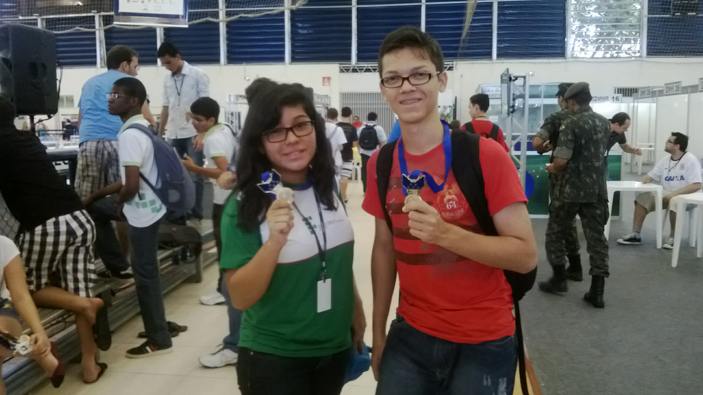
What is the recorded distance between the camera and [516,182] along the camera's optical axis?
4.08 ft

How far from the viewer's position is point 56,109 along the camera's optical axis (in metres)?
4.47

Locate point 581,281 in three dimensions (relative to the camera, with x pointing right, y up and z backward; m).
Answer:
(2.02, -0.74, -4.64)

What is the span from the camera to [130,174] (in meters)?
2.94

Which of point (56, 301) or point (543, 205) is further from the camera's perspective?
point (543, 205)

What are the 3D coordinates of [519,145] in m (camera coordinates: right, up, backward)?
(3.68, 1.13, -11.59)

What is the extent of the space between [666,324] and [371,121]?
6.24 meters

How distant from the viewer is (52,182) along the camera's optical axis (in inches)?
105

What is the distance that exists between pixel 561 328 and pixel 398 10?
45.4 ft

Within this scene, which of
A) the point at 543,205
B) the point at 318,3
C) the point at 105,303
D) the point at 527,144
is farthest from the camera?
the point at 318,3

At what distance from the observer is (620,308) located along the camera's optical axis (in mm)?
3912

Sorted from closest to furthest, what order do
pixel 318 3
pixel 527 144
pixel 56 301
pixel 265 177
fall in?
pixel 265 177
pixel 56 301
pixel 527 144
pixel 318 3

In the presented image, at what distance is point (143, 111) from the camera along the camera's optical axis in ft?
14.7

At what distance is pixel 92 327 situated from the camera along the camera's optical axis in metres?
2.93

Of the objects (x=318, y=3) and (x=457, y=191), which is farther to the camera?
(x=318, y=3)

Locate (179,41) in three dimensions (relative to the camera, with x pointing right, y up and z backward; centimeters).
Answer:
(-530, 481, -1633)

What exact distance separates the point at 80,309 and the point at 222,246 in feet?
6.33

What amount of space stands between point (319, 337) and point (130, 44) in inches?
672

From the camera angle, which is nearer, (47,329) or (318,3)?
(47,329)

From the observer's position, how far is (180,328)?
3.67m

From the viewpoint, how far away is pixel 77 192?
4027 mm

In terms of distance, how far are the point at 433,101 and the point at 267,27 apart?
1584 centimetres

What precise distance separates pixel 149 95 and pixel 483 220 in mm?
16732
